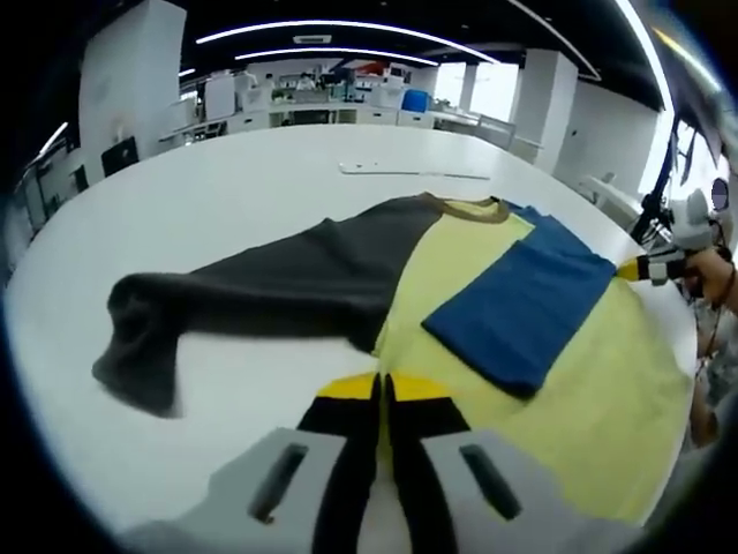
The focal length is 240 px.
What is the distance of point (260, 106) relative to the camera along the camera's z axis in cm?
161.3

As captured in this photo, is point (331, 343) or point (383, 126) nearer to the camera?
point (331, 343)

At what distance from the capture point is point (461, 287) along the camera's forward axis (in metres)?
0.182

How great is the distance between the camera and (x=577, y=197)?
1.725 feet

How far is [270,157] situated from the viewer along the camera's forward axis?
16.61 inches

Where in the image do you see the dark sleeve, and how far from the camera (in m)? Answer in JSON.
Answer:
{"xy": [254, 289], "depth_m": 0.139}

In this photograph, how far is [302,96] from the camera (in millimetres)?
2804

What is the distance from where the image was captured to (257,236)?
21.3 cm

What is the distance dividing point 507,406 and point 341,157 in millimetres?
457

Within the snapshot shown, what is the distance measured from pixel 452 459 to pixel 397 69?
5.592 meters

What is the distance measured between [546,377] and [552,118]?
4.683 meters

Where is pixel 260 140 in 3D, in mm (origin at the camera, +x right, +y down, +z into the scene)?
(-340, -376, 559)

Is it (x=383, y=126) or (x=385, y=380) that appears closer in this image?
(x=385, y=380)

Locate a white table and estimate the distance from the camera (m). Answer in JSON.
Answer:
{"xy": [231, 196], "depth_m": 0.278}

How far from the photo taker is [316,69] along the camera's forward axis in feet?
14.029

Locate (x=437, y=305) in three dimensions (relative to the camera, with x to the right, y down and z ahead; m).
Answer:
(0.041, 0.023, 0.166)

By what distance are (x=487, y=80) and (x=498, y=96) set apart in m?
0.622

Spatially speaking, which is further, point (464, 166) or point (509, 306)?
point (464, 166)

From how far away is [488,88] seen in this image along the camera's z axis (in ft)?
13.508
